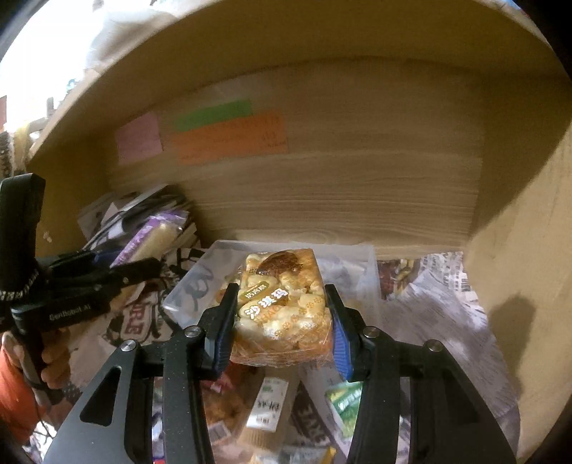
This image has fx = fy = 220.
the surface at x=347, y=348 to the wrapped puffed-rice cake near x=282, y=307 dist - 35 millimeters
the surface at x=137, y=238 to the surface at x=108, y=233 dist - 175 millimeters
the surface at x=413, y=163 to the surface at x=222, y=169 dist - 299 millimeters
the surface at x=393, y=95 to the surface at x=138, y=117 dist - 444 millimeters
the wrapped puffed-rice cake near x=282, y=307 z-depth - 95 millimeters
